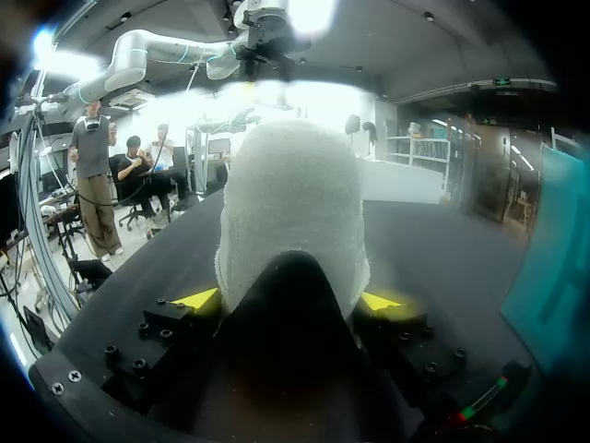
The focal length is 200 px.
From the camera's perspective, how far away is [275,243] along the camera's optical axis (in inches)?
3.12

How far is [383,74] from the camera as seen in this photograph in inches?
128.76

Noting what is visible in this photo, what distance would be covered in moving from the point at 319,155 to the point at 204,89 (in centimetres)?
496.1

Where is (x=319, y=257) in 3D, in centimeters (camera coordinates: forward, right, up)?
(7.9, 1.3, -1.3)

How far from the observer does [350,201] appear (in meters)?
0.08

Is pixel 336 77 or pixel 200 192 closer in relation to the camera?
pixel 200 192

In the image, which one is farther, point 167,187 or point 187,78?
point 187,78

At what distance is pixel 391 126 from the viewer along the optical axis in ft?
13.42

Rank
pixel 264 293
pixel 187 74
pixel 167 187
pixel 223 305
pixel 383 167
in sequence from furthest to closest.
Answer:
pixel 187 74 > pixel 167 187 > pixel 383 167 > pixel 223 305 > pixel 264 293

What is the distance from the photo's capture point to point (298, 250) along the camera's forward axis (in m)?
0.08

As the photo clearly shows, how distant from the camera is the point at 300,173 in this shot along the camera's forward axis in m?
0.08

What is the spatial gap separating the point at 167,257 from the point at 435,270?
0.994 feet

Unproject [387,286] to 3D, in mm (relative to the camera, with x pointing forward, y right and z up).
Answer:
(152, 89, -56)

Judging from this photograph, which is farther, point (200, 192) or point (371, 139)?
point (371, 139)

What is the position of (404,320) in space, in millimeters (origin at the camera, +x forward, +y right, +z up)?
(66, 50, -42)

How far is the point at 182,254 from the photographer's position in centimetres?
20.1

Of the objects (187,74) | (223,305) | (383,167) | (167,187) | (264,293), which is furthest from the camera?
(187,74)

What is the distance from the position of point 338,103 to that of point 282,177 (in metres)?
4.95

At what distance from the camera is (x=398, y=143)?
12.857 feet

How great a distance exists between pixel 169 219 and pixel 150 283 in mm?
2021

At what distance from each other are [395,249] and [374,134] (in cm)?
497.3

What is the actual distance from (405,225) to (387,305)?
0.26m

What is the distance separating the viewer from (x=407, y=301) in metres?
0.13
